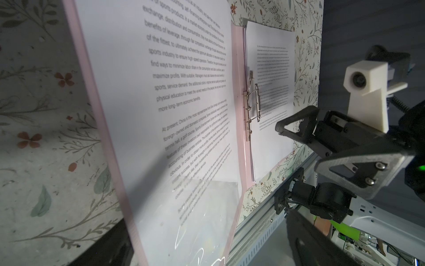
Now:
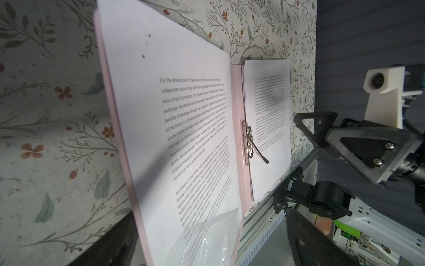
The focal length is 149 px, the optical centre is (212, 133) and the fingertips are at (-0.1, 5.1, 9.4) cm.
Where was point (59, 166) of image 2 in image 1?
[58, 157]
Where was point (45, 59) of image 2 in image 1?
[45, 42]
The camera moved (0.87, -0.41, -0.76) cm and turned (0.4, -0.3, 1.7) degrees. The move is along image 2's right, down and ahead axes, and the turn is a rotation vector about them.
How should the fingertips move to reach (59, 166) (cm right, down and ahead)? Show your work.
Same point in image 1: (58, 157)
Lens distortion: small
Corrected for the turn = (58, 157) rotated by (-0.4, 0.3, -1.7) degrees = (60, 162)
Parallax in y = 162 − 166 = -4 px, too small to triangulate
Estimated depth ≈ 14.3 cm
Right of the camera ≈ -14.7 cm
Down from the camera ≈ 3.0 cm
Offset = (right, down, depth) − fingertips = (-14.7, 3.0, 14.3) − (-0.1, 5.1, 9.4) = (-14.6, -2.1, 4.9) cm
Between the fingers? no
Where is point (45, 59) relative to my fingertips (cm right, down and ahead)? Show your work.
Same point in image 1: (45, 42)
Lens distortion: small
Corrected for the turn = (45, 42) rotated by (-0.4, 0.3, -1.7) degrees = (45, 49)
Parallax in y = 49 − 59 = -10 px
Pixels from centre = 49 − 133 = -84 px
Depth = (focal length × move down − pixels from centre × move ahead) / parallax = (149 × (-0.41) − (-84) × (-0.76)) / (-10) = (-61.09 − 63.84) / (-10) = -124.93 / (-10) = 12.5 cm
Right of the camera ≈ -14.1 cm
Down from the camera ≈ -5.8 cm
Offset = (right, down, depth) − fingertips = (-14.1, -5.8, 12.5) − (-0.1, 5.1, 9.4) = (-14.0, -10.9, 3.1) cm
Between the fingers? no
